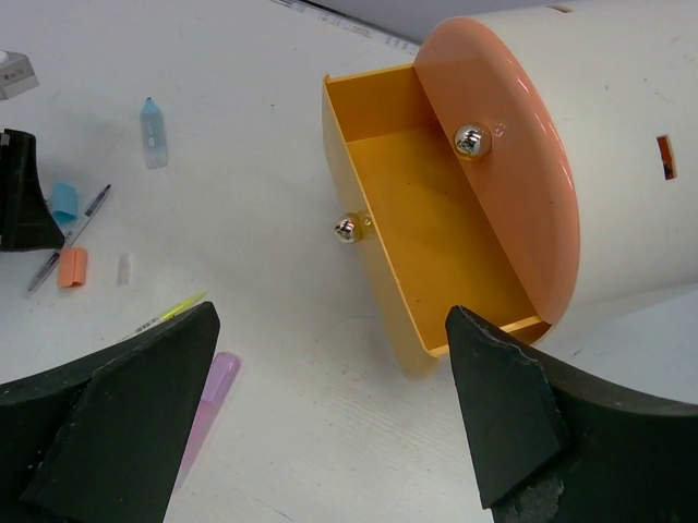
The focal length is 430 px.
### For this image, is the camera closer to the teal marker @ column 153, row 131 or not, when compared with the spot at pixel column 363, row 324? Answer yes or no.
no

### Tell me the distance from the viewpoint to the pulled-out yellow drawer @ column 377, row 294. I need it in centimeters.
30.9

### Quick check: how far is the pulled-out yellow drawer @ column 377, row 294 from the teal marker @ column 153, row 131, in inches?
14.1

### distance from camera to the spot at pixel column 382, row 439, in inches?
14.9

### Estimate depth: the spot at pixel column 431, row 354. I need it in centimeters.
23.6

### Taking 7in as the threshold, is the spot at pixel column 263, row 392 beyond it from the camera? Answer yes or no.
yes

